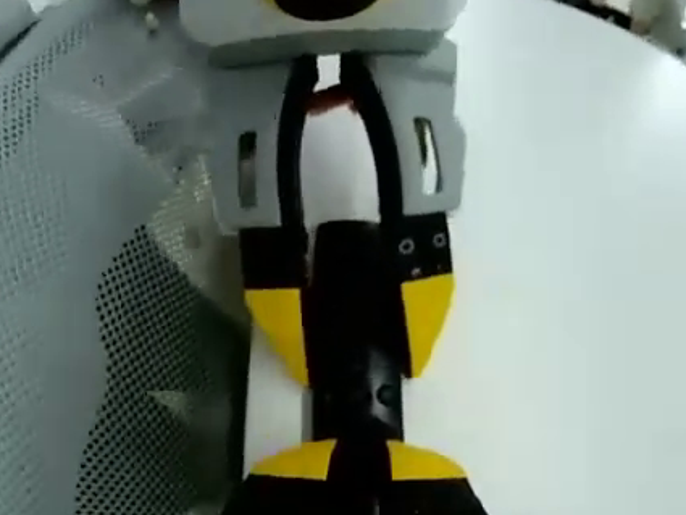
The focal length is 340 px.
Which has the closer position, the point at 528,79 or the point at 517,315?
the point at 517,315

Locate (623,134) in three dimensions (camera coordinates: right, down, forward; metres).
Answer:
(0.269, -0.125, 0.232)

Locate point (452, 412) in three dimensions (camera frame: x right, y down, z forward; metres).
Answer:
(0.049, 0.069, 0.136)

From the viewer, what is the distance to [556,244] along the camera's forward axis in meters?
0.176

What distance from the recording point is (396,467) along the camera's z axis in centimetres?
8.0

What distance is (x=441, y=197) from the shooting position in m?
0.115

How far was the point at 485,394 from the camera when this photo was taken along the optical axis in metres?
0.139

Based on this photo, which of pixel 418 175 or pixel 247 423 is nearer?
pixel 418 175

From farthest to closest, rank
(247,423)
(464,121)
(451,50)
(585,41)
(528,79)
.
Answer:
(585,41)
(528,79)
(464,121)
(247,423)
(451,50)

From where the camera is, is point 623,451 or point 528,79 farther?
point 528,79

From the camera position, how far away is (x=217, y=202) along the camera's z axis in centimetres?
11.7

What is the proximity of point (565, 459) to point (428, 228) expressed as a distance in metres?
0.132

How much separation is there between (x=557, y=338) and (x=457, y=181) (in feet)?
0.341

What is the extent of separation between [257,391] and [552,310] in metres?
0.155

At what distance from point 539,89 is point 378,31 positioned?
270 millimetres

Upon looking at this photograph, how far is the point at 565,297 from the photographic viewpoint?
15.9cm

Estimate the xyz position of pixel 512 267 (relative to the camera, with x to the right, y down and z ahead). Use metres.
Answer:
(0.092, 0.004, 0.170)

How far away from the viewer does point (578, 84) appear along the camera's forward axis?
27.0 cm

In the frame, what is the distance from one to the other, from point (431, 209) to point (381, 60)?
5.5 cm

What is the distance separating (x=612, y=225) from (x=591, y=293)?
0.065m

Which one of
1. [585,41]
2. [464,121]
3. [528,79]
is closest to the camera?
[464,121]

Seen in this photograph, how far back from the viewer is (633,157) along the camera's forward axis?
21.7 cm

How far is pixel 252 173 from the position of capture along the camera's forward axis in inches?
4.50
